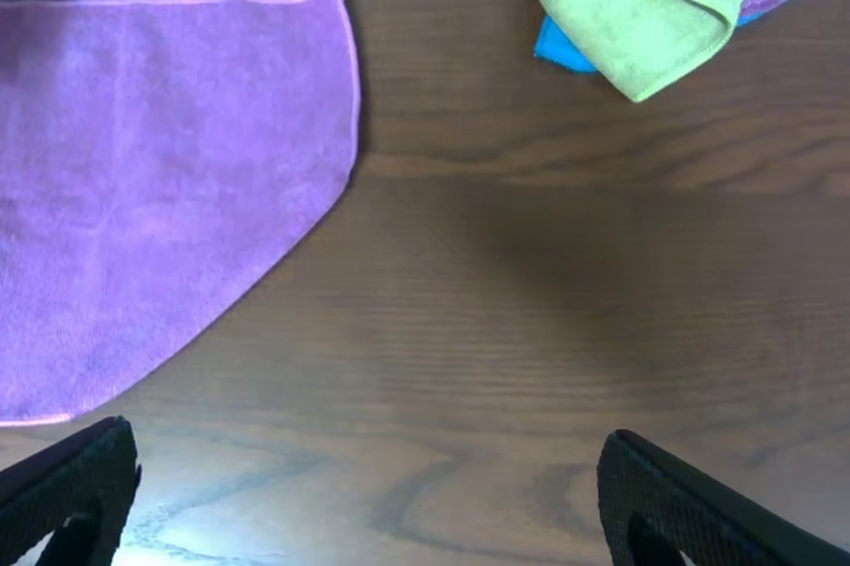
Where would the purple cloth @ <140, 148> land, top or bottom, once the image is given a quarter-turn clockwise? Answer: top
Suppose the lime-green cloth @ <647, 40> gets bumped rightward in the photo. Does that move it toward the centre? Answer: no
